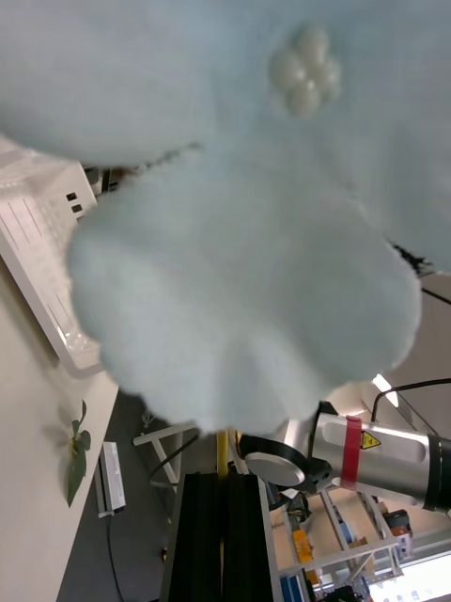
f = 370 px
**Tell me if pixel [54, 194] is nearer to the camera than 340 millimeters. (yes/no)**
no

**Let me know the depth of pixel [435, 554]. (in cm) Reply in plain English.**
Pixel [435, 554] lies at roughly 455.1 centimeters from the camera.

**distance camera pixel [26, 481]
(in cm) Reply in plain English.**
The estimated depth of pixel [26, 481] from the camera is 47.4 centimeters.

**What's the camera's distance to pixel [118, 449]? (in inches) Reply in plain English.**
Pixel [118, 449] sits 99.2 inches from the camera.

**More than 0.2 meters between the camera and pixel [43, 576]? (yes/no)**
yes

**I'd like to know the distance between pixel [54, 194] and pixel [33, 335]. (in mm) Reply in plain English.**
A straight line from pixel [54, 194] to pixel [33, 335] would be 312 millimeters long.

